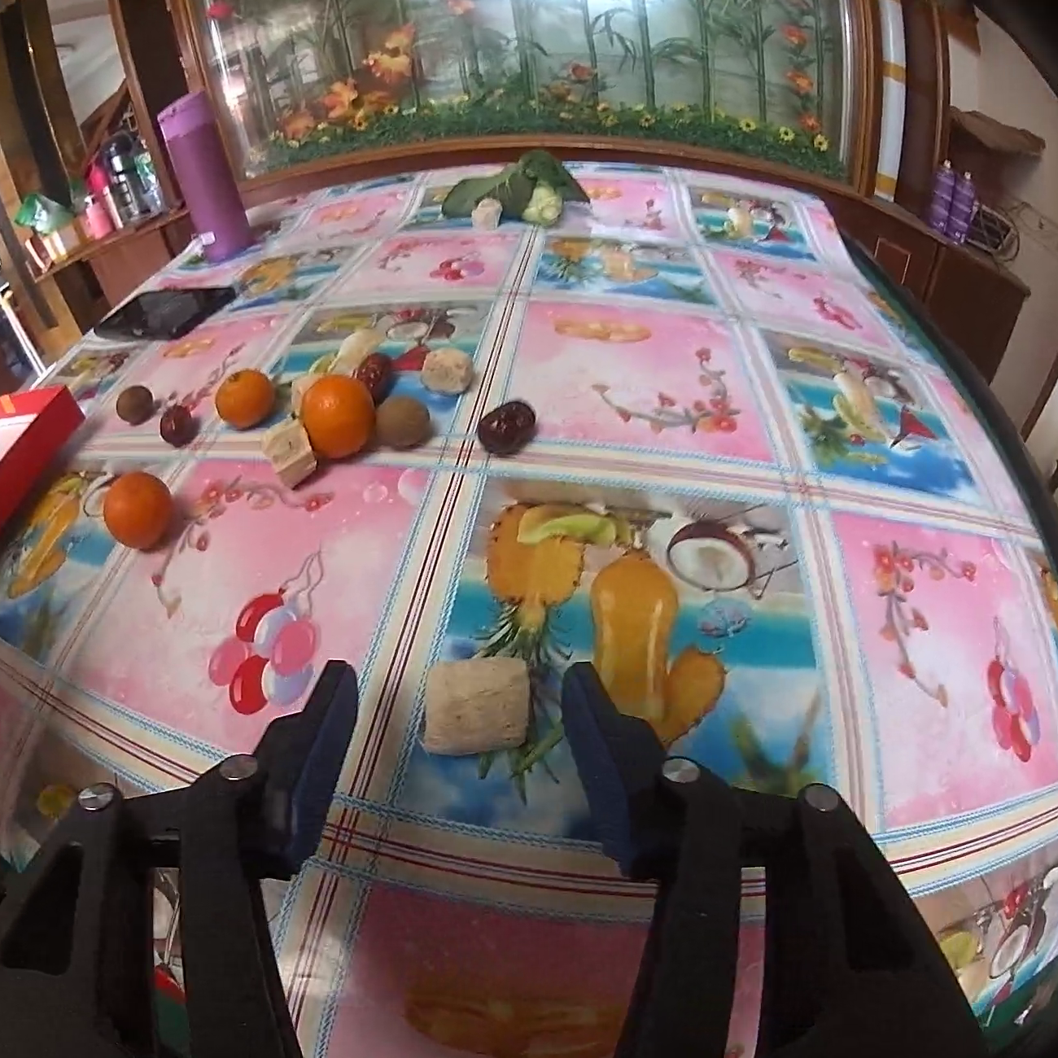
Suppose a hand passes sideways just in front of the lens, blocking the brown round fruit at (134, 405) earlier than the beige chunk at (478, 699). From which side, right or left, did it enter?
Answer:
Left.
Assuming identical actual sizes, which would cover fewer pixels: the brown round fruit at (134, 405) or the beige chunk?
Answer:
The brown round fruit.
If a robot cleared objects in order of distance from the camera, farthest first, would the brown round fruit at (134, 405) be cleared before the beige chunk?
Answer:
Yes.
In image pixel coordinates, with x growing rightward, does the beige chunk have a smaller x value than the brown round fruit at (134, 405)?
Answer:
No.
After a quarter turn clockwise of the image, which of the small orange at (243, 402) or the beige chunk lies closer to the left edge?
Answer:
The beige chunk.
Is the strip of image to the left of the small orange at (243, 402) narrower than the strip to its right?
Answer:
Yes.
